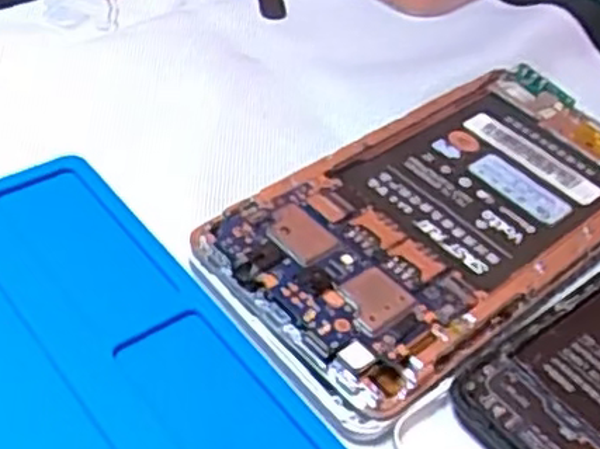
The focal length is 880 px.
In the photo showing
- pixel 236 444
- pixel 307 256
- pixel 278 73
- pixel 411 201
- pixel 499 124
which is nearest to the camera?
pixel 236 444

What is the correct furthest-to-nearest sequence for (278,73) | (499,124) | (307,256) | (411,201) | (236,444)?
(278,73)
(499,124)
(411,201)
(307,256)
(236,444)

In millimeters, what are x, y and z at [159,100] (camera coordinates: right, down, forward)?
(-48, -43, 298)

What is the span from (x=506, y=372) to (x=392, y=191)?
0.215ft

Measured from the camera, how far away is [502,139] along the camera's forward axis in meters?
0.28

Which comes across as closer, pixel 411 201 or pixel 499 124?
pixel 411 201

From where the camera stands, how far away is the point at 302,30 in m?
0.33

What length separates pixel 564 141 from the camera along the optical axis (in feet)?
0.91

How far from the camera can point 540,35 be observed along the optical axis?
337mm

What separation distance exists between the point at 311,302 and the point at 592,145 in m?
0.12

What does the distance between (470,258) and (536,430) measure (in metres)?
0.05

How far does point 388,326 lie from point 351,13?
0.568ft

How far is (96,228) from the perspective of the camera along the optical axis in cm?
23.5

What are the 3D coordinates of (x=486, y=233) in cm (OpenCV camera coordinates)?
(5.1, 0.2, 24.5)

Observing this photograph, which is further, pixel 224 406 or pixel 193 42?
pixel 193 42

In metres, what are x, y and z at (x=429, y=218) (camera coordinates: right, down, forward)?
(0.036, -0.002, 0.246)

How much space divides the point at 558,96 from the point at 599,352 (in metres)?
0.11

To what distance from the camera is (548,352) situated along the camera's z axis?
0.22 meters

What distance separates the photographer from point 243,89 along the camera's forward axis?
11.84 inches

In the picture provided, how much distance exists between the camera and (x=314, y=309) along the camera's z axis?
0.691ft

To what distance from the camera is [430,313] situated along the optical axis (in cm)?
21.5

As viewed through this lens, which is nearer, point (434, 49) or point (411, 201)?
point (411, 201)

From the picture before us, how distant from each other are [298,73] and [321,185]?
0.08m
